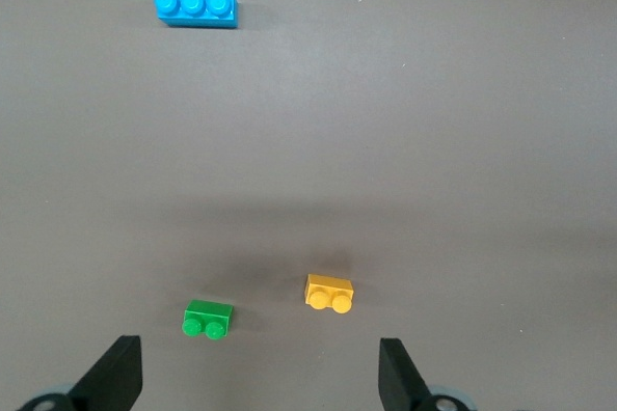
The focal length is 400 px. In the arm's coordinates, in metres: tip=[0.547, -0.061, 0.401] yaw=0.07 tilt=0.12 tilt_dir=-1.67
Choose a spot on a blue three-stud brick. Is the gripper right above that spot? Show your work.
Blue three-stud brick: pixel (191, 8)
Spot straight below the gripper: (286, 178)
Offset right in the image ≈ -0.107 m
Offset up in the image ≈ 0.215 m
Image right, in the arm's axes = (cos(yaw), sin(yaw)) = (cos(0.07), sin(0.07)) = (0.998, 0.070)
Image up, in the arm's axes = (-sin(yaw), cos(yaw)) = (-0.070, 0.998)
Move = offset right · image right + offset up · image up = -0.107 · (0.998, 0.070) + 0.215 · (-0.070, 0.998) = (-0.122, 0.207) m
New position = tip + move = (0.547, -0.061) + (-0.122, 0.207) = (0.425, 0.146) m
Distance to move = √((-0.122)² + 0.207²) = 0.240 m
Lined up (within 0.02 m)? 0.240 ≥ 0.02, so no
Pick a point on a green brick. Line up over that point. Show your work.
Green brick: pixel (209, 319)
Spot straight below the gripper: (286, 178)
Offset right in the image ≈ -0.109 m
Offset up in the image ≈ -0.189 m
Image right, in the arm's axes = (cos(yaw), sin(yaw)) = (cos(0.07), sin(0.07)) = (0.998, 0.070)
Image up, in the arm's axes = (-sin(yaw), cos(yaw)) = (-0.070, 0.998)
Move = offset right · image right + offset up · image up = -0.109 · (0.998, 0.070) + (-0.189) · (-0.070, 0.998) = (-0.096, -0.196) m
New position = tip + move = (0.547, -0.061) + (-0.096, -0.196) = (0.451, -0.257) m
Distance to move = √((-0.096)² + (-0.196)²) = 0.218 m
Lined up before moving (within 0.02 m)? 0.218 ≥ 0.02, so no
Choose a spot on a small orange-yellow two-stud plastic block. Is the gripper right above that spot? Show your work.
Small orange-yellow two-stud plastic block: pixel (324, 291)
Spot straight below the gripper: (286, 178)
Offset right in the image ≈ 0.050 m
Offset up in the image ≈ -0.152 m
Image right, in the arm's axes = (cos(yaw), sin(yaw)) = (cos(0.07), sin(0.07)) = (0.998, 0.070)
Image up, in the arm's axes = (-sin(yaw), cos(yaw)) = (-0.070, 0.998)
Move = offset right · image right + offset up · image up = 0.050 · (0.998, 0.070) + (-0.152) · (-0.070, 0.998) = (0.061, -0.148) m
New position = tip + move = (0.547, -0.061) + (0.061, -0.148) = (0.608, -0.209) m
Distance to move = √(0.061² + (-0.148)²) = 0.160 m
Lined up (within 0.02 m)? 0.160 ≥ 0.02, so no
